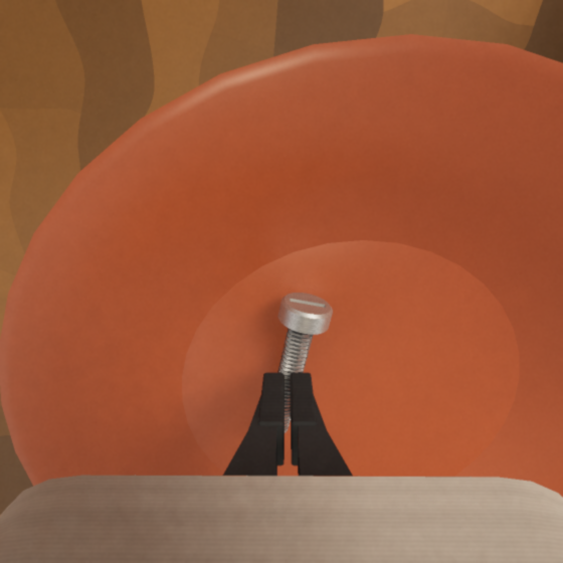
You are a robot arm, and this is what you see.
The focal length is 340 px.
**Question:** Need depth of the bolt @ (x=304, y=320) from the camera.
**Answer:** 91 mm from the camera.

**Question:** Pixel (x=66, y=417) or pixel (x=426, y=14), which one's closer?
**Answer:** Pretty sure it's pixel (x=426, y=14).

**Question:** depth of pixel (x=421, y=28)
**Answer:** It's about 82 mm away.

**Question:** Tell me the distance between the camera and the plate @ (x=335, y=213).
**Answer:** 91 mm from the camera.

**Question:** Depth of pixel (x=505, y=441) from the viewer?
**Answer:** I'd say 126 mm.

